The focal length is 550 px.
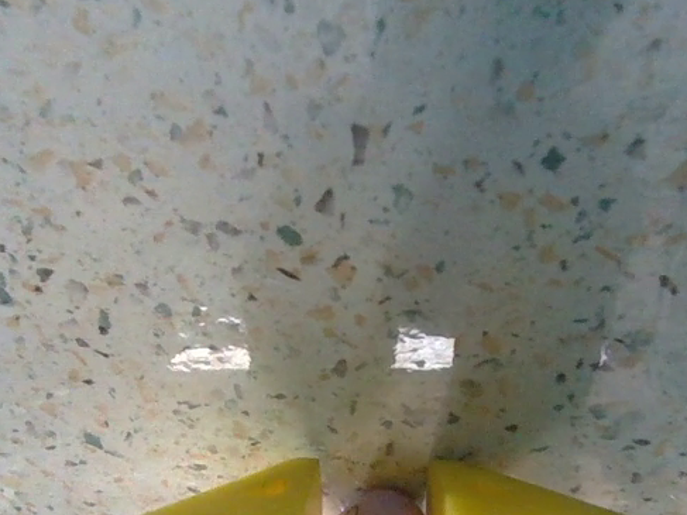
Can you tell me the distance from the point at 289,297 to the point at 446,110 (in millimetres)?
32

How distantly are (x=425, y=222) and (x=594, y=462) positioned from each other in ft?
0.157

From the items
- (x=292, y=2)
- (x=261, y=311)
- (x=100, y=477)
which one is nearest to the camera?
(x=292, y=2)

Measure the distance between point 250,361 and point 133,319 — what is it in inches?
0.73

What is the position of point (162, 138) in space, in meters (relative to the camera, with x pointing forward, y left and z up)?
(0.068, 0.022, 0.014)

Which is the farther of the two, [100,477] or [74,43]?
[100,477]

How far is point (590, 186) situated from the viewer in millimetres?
62

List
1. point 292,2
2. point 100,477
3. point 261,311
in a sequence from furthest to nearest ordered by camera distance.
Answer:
point 100,477
point 261,311
point 292,2

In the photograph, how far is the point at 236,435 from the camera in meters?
0.092

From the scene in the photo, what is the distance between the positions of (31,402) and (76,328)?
2.2cm

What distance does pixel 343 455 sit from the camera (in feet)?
0.296

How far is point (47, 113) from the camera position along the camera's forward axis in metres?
0.069

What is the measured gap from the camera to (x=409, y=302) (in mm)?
73

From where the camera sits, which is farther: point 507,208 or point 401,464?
point 401,464

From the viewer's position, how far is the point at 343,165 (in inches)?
2.59

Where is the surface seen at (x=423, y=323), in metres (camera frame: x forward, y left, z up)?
(0.075, -0.011, -0.009)

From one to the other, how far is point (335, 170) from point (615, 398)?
50mm

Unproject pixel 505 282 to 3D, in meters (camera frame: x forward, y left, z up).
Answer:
(0.070, -0.021, -0.003)

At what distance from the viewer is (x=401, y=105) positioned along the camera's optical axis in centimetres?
6.1

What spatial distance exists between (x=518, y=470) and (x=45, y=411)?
8.1 centimetres

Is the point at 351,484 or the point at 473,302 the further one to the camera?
the point at 351,484

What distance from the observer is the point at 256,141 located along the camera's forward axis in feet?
0.217

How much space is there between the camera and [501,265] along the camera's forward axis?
2.69 inches
